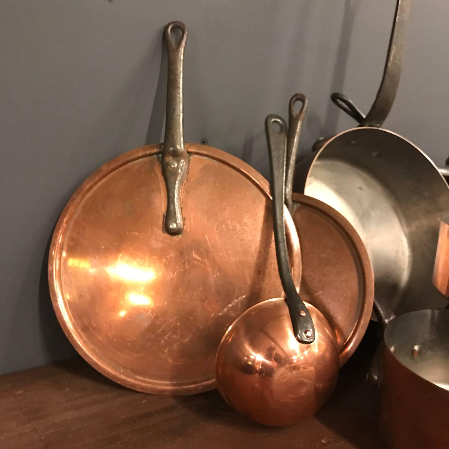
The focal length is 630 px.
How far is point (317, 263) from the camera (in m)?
0.765
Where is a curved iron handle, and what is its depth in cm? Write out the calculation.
Pixel: (279, 227)
Edges: (270, 116), (300, 342)
Size in the image = √((300 - 270)² + (342 - 116)²) = 228 px
True size ≈ 26.4 cm
Distance from the camera = focal length · true size / size in the image = 630 · 26.4 / 228 = 72.9 cm
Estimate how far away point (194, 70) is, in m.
0.759
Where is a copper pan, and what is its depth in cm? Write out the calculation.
Pixel: (164, 256)
Edges: (126, 385), (183, 24)
Size in the image = √((183 - 126)² + (385 - 24)²) = 365 px
True size ≈ 42.6 cm
Distance from the camera = focal length · true size / size in the image = 630 · 42.6 / 365 = 73.5 cm
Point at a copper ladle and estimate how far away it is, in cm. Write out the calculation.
Pixel: (278, 335)
Edges: (276, 424), (280, 119)
Size in the image = √((280 - 276)² + (424 - 119)²) = 305 px
True size ≈ 31.7 cm
Distance from the camera = focal length · true size / size in the image = 630 · 31.7 / 305 = 65.5 cm
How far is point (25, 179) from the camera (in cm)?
71.4
